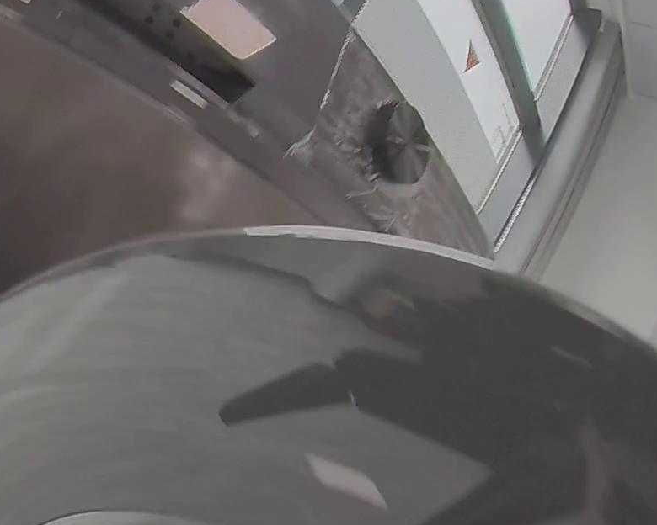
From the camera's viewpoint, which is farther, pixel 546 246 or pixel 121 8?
pixel 546 246

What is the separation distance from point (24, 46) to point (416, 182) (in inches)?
10.70

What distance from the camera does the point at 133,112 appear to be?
0.19 m

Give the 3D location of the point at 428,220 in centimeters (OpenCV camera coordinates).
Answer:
(8.6, -3.7, 39.6)

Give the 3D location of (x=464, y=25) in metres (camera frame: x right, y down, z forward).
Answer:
(0.547, -0.897, 1.661)

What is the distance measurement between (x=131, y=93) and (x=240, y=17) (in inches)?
2.66

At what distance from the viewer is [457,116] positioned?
5.983 feet

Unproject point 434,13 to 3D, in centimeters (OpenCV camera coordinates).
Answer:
(40.1, -86.2, 152.0)

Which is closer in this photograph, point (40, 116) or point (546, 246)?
point (40, 116)

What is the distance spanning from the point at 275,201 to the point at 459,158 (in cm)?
181.0

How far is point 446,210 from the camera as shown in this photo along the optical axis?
16.51 inches

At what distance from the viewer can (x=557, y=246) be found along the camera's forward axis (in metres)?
2.51

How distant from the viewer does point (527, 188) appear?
2256 millimetres

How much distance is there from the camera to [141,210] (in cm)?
21.4

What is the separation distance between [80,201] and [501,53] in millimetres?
2116

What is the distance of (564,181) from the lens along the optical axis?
2.20 meters

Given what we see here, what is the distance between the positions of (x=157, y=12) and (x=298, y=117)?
0.10 m

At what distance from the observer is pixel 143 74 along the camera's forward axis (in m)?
0.19

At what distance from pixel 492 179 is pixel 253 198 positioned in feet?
7.19

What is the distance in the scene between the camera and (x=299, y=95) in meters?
0.25
